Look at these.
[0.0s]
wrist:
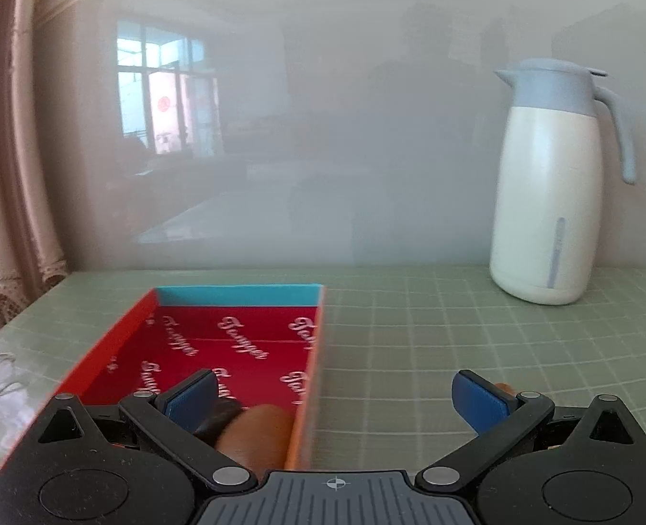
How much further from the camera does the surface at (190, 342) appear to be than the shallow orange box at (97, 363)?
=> About 10.1 centimetres
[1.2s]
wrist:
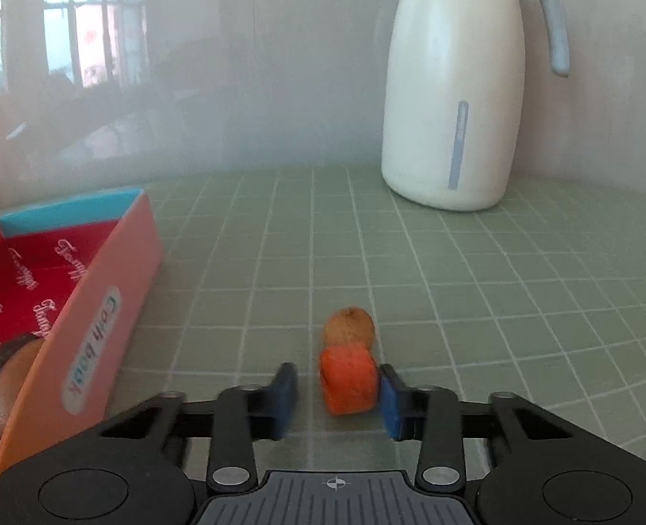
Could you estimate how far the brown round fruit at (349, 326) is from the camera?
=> About 16.5 centimetres
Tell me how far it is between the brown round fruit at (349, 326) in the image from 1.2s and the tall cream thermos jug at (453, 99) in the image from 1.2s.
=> About 20.2 centimetres
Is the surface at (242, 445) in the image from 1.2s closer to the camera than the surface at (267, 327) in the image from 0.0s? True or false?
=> True
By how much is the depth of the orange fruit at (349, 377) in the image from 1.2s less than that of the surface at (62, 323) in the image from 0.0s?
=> 24.3 centimetres
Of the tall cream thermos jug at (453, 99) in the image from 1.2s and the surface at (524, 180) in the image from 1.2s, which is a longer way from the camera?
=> The surface at (524, 180) in the image from 1.2s
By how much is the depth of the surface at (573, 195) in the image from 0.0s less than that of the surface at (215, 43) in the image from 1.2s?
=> 4.6 centimetres
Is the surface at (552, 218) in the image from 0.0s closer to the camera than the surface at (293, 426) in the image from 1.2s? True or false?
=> False
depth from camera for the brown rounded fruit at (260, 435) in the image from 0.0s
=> About 16.9 centimetres
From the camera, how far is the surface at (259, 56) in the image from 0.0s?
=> About 42.3 centimetres
